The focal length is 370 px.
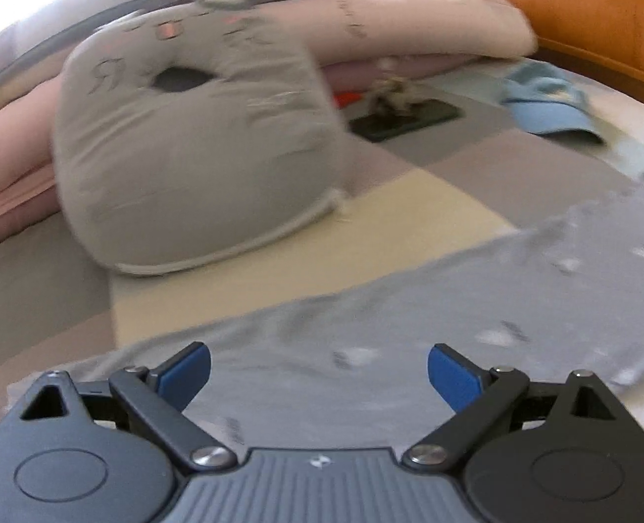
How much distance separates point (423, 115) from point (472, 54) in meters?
0.36

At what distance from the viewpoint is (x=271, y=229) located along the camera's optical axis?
0.32 metres

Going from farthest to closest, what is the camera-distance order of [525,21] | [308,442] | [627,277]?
1. [525,21]
2. [627,277]
3. [308,442]

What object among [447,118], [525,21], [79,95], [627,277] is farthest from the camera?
[525,21]

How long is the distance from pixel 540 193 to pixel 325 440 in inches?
12.43

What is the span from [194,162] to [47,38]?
386 millimetres

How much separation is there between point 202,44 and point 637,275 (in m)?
0.49

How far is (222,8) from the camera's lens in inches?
14.08

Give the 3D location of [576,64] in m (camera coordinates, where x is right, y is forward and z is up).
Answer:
(0.660, 0.684, 0.511)

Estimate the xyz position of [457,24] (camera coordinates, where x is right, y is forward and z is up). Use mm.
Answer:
(266, 580, 464)

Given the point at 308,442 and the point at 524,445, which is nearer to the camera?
the point at 524,445

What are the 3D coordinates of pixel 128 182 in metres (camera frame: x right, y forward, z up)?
(-0.167, 0.284, 0.069)

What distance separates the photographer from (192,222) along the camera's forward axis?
0.30 metres

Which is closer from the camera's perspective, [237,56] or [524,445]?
[524,445]

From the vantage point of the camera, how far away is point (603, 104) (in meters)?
0.53

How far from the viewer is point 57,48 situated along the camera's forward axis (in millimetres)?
369

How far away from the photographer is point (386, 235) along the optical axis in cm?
31.6

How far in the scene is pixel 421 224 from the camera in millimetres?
319

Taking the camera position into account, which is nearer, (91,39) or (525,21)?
(91,39)

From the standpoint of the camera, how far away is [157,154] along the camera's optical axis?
29.5cm

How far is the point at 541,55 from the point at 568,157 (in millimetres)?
645

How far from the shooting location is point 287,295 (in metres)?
0.28

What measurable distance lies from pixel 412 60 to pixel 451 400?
0.67 metres
